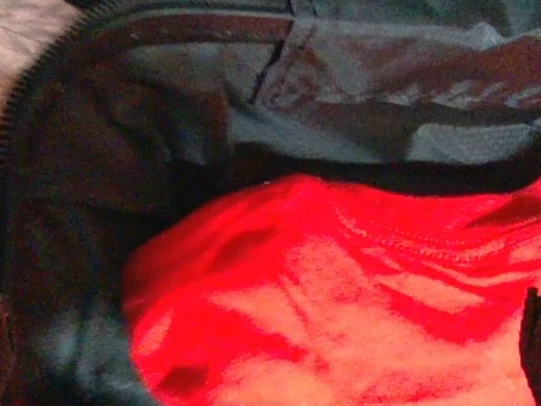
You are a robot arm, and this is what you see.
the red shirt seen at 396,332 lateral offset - 46 mm right
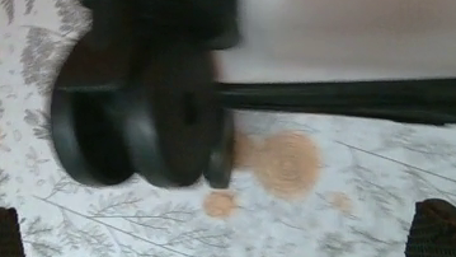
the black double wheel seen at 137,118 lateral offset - 23 mm left
